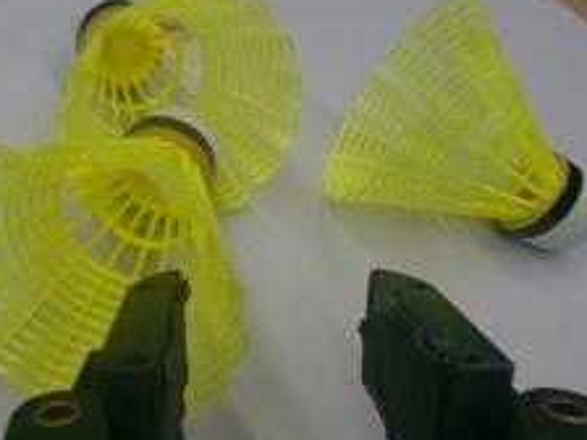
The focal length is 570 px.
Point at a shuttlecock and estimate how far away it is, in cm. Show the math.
Pixel: (140, 43)
Edge pixels: (79, 32), (293, 130)
Size in pixels = √((293 - 79)² + (130 - 32)²) = 235 px
True size ≈ 7.1 cm
Distance = focal length · true size / size in pixels = 570 · 7.1 / 235 = 17.2 cm
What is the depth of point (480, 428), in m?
0.073
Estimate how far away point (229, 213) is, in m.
0.169
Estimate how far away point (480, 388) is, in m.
0.071
